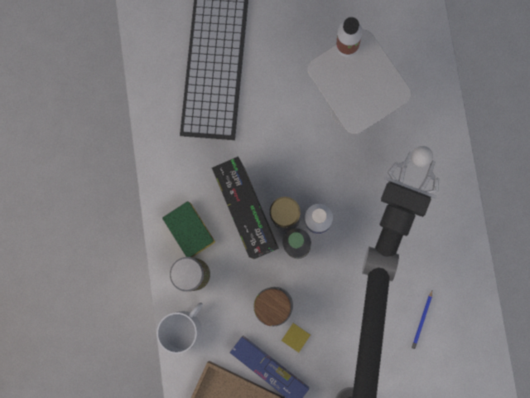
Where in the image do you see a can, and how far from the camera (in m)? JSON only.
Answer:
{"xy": [285, 213], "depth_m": 1.454}

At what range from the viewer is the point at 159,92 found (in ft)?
5.344

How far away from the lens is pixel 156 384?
242.2 centimetres

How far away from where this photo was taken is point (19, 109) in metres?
2.571

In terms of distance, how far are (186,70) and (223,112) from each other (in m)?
0.135

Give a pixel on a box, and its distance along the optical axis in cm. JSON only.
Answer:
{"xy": [268, 369], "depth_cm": 150.1}

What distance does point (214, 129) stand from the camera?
1593 mm

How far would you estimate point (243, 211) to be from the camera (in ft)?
4.697

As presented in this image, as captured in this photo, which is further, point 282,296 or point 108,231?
point 108,231

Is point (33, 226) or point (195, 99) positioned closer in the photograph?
point (195, 99)

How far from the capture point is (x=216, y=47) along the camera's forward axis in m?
1.615

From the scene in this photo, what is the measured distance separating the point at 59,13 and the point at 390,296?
176.5 cm

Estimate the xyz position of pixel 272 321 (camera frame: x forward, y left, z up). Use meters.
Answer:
(1.438, -0.017, -0.256)

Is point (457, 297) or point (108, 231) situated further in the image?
point (108, 231)

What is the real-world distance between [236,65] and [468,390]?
903mm

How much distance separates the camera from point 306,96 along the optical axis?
160.6 centimetres

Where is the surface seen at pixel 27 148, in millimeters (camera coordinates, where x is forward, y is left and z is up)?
(2551, 884, 187)

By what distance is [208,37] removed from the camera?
5.319 feet

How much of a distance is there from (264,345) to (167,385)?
0.237 meters
